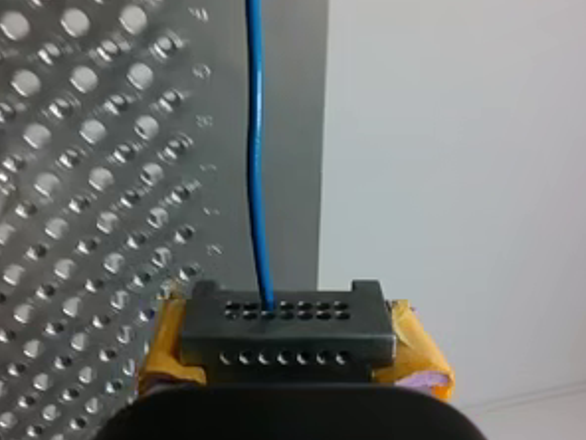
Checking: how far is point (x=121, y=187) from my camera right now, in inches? approximately 9.5 inches
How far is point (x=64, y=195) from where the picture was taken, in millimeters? approximately 236 millimeters
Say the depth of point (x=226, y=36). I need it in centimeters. approximately 22.4 centimeters
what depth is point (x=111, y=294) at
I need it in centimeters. approximately 26.2 centimeters
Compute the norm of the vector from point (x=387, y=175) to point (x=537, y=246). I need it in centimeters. approximately 39.9 centimeters
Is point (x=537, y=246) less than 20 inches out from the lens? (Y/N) N
